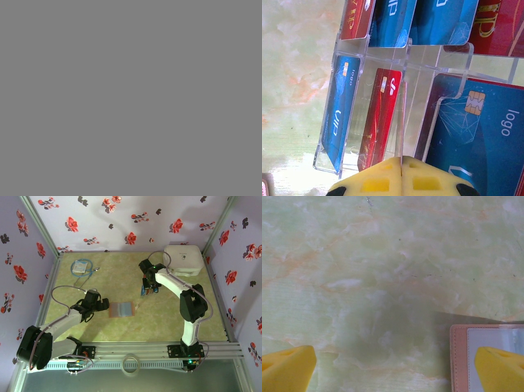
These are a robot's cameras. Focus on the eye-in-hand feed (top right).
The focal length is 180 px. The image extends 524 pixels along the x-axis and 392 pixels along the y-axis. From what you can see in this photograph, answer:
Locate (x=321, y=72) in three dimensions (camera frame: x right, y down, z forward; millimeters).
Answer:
(-67, -24, 167)

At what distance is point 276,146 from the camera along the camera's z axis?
0.569 feet

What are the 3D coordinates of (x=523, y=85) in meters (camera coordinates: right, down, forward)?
(0.140, -0.013, 0.186)

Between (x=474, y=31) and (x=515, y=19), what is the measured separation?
0.062 feet

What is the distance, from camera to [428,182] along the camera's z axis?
0.235 feet

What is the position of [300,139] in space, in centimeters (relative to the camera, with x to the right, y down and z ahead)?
(-8.9, 4.0, 17.4)

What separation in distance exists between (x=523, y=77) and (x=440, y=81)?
0.138 m

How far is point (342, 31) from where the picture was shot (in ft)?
0.513

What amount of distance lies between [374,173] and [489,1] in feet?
0.321

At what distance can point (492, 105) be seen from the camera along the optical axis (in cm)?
8.0

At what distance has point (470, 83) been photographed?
8.9cm

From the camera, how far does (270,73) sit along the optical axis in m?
0.164

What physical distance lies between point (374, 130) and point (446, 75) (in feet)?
0.195

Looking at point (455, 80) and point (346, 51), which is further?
point (346, 51)

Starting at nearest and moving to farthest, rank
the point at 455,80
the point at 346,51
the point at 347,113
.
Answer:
the point at 455,80
the point at 347,113
the point at 346,51

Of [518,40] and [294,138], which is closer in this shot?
[518,40]

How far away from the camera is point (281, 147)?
0.571ft

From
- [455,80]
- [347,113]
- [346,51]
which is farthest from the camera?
[346,51]

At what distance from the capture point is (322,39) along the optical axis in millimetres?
163

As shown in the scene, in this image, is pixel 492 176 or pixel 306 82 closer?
pixel 492 176

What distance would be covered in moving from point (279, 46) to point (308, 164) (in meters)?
0.115

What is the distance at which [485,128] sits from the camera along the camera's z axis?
8.0 cm

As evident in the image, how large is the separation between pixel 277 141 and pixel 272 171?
3.1cm
